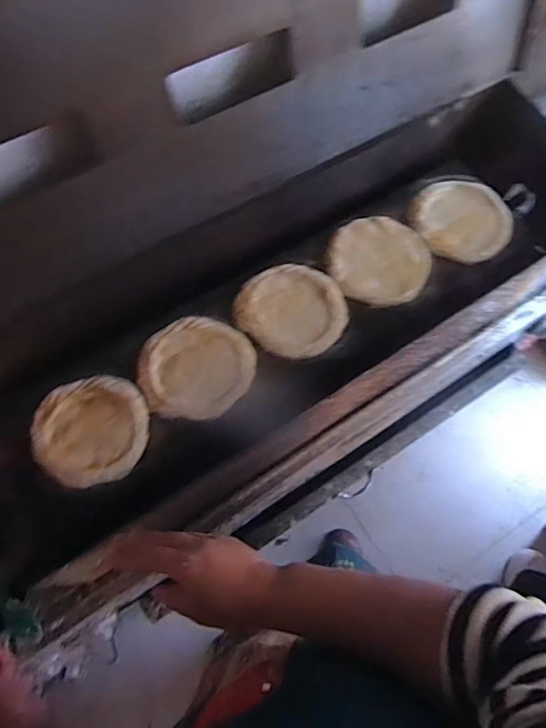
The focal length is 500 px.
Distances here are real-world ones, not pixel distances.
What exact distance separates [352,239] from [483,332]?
0.933 feet

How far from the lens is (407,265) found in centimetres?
69.7

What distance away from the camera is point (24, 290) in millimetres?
592

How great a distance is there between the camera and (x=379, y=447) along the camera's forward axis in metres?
0.84

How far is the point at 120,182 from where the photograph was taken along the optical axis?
1.857ft

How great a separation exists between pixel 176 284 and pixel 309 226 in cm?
22.6

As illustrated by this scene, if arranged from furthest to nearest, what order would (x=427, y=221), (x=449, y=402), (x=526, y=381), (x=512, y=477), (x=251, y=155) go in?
(x=526, y=381)
(x=512, y=477)
(x=449, y=402)
(x=427, y=221)
(x=251, y=155)

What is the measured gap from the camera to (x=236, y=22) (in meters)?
0.51

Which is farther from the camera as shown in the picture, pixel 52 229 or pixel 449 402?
pixel 449 402

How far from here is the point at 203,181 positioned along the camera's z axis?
2.034 feet

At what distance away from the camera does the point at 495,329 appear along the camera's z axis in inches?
32.46

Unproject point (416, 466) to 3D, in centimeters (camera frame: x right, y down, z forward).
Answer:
(40.5, 28.9, 140.3)

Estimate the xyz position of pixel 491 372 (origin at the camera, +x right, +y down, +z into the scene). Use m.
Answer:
(0.404, 0.015, 0.919)

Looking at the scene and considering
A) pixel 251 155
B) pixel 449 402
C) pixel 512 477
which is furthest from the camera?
pixel 512 477

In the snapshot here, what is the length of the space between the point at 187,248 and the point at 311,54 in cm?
27.1

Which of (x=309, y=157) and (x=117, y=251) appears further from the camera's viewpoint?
(x=309, y=157)

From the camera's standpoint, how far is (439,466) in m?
1.41

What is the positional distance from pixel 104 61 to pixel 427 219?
18.58 inches

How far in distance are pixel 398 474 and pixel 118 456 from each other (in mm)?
981

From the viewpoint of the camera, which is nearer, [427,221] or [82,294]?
[82,294]

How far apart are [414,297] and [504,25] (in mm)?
396

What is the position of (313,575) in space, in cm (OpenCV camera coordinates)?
(3.3, 17.3, 40.7)

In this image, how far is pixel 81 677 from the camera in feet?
3.62
